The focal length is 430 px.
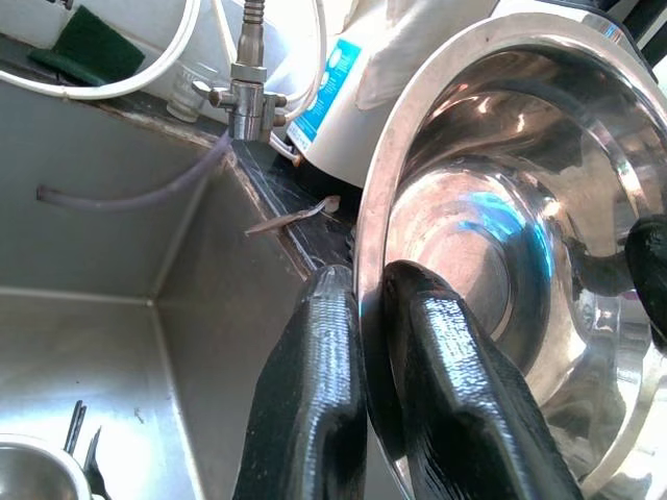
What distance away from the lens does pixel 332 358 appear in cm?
6.2

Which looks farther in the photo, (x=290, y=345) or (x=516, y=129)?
(x=516, y=129)

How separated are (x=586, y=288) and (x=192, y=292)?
0.375 metres

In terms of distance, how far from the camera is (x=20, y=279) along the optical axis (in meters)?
0.435

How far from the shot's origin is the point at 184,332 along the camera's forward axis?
0.439m

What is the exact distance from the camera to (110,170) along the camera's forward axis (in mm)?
414

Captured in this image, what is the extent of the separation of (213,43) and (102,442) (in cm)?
40.1

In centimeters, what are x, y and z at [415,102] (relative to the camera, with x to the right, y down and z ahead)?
(1.8, -3.2, 9.3)

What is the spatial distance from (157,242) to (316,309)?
0.461m

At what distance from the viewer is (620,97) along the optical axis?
0.458 ft

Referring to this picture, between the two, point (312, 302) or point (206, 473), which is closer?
point (312, 302)

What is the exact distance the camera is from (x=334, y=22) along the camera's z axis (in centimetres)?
42.9

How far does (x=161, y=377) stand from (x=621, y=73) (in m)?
0.466

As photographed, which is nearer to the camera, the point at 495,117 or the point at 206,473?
the point at 495,117

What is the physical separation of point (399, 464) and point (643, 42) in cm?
37.5

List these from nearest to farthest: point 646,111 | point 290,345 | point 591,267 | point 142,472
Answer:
point 290,345 → point 646,111 → point 591,267 → point 142,472

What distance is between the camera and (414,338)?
0.068m

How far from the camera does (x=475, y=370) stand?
0.199 feet

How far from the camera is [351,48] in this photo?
39.8cm

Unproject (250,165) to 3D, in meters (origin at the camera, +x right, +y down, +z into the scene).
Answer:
(-0.087, -0.085, 0.424)

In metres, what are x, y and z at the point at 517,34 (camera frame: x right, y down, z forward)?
(0.048, -0.057, 0.110)

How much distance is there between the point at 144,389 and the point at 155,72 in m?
0.315

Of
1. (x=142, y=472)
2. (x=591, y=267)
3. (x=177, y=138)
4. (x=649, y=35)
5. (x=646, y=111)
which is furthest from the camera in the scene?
(x=177, y=138)
